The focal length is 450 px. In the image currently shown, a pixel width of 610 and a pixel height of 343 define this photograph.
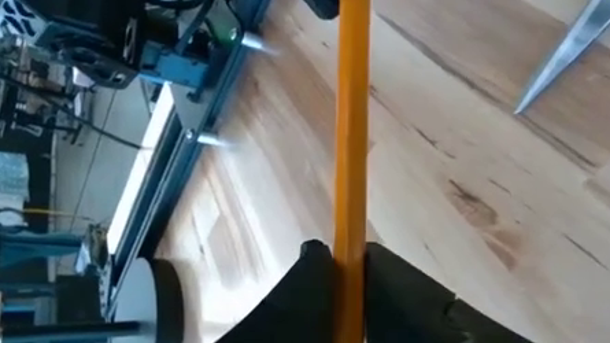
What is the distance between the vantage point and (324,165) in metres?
0.295

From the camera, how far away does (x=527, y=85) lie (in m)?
0.188

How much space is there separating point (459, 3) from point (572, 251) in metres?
0.133

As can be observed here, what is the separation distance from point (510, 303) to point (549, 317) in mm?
16

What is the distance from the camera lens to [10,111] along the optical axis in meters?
4.737

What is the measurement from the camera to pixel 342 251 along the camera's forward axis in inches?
3.73

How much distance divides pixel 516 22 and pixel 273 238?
21.4 centimetres

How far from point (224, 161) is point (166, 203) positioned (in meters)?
0.127

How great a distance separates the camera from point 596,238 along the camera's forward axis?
0.511 ft

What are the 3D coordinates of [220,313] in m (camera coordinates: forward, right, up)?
(0.385, -0.074, -0.124)

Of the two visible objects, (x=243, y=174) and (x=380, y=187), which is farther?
(x=243, y=174)

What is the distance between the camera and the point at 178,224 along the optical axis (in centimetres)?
49.5

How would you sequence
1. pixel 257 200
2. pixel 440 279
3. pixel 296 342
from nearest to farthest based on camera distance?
pixel 296 342, pixel 440 279, pixel 257 200

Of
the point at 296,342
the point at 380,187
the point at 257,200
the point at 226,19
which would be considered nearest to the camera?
the point at 296,342

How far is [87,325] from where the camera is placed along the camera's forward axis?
17.91 inches

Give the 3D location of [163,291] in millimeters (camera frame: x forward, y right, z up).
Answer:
(449, -143, -122)

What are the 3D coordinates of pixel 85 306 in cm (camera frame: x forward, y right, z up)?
(322.3, -160.4, -98.9)

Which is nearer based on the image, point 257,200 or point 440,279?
point 440,279

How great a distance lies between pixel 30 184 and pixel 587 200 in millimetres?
5528

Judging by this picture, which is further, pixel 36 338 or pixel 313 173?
pixel 36 338

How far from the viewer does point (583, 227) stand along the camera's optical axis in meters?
0.160

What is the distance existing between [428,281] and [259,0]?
14.31 inches

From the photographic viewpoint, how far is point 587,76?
168mm
